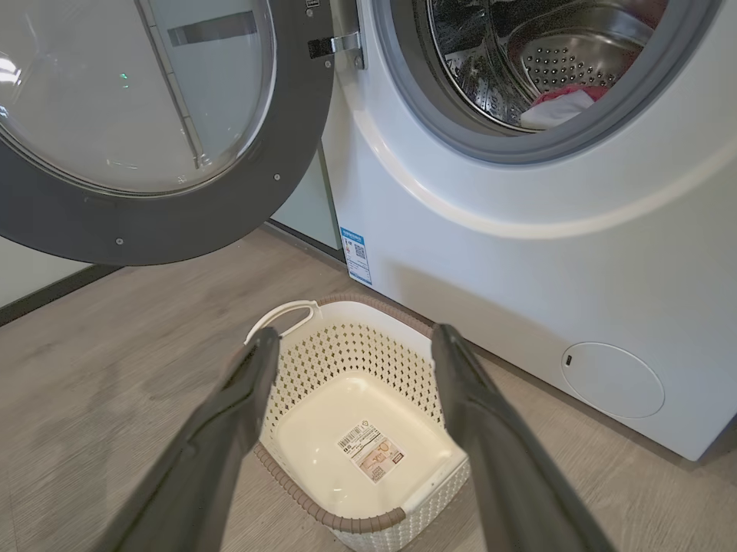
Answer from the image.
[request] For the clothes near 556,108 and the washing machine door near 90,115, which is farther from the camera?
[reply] the clothes
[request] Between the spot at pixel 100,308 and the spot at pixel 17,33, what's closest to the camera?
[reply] the spot at pixel 17,33
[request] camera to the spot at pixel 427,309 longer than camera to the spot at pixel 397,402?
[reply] yes
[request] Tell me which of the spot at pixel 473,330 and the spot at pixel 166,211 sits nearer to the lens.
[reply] the spot at pixel 166,211
